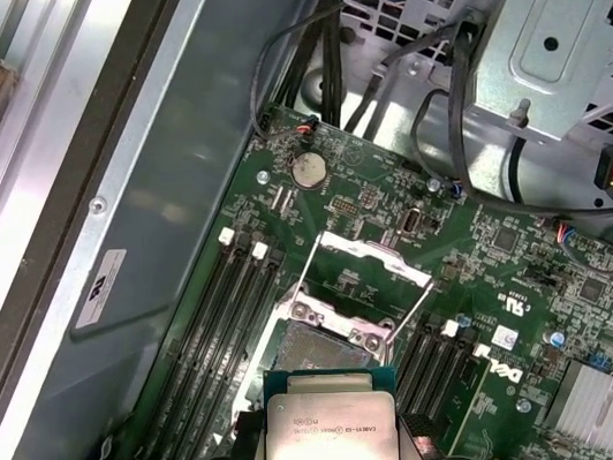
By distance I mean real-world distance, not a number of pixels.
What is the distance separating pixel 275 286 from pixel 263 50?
0.425 feet

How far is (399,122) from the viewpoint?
28.8cm

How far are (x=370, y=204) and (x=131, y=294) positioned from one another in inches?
5.64

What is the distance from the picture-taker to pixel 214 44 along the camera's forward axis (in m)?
0.17

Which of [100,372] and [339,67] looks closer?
[100,372]

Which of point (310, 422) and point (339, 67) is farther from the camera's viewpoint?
point (339, 67)

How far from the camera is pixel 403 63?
0.940ft

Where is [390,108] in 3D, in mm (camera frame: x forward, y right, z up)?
(289, 52, 76)

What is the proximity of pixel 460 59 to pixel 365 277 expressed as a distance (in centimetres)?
12.7

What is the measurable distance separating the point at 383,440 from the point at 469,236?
0.526 ft

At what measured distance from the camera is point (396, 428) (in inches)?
5.59

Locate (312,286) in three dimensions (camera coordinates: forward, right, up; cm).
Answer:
(27.0, 0.4, -3.4)

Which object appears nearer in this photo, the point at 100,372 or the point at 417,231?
the point at 100,372

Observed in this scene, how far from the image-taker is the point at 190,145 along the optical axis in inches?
7.42

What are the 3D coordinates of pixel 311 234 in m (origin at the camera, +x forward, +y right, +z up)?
(0.272, 0.003, -0.003)

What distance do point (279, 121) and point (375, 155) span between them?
60mm

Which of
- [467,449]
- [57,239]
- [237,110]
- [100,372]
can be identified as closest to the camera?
[57,239]

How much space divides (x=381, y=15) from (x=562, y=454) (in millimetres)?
274

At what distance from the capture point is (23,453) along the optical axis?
0.16 meters

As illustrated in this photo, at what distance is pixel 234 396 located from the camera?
26.7cm

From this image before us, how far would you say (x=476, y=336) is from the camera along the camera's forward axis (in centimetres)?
25.2

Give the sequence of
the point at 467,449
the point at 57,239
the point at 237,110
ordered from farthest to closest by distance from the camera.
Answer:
the point at 467,449 > the point at 237,110 > the point at 57,239

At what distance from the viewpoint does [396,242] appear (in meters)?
0.27
